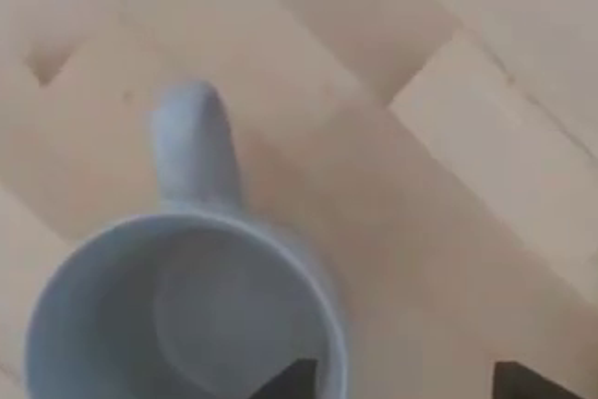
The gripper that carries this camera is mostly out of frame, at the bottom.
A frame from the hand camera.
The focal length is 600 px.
the grey mug located at (183, 338) offset from gripper (L/R): left: 85 mm
fingers to the grey mug located at (183, 338) forward along the gripper's pointing direction: 128 mm
